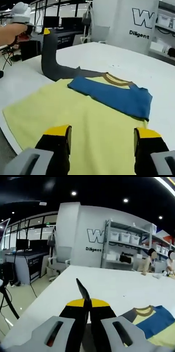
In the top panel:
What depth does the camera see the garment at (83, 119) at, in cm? ~25.8 cm
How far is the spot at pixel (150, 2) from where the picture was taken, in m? ~1.527 m
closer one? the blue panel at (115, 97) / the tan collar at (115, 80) the blue panel
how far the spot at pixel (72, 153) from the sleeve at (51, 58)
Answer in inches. ~14.3 in
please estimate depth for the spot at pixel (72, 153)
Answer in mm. ~182 mm
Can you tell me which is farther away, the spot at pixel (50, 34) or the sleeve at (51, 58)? the sleeve at (51, 58)
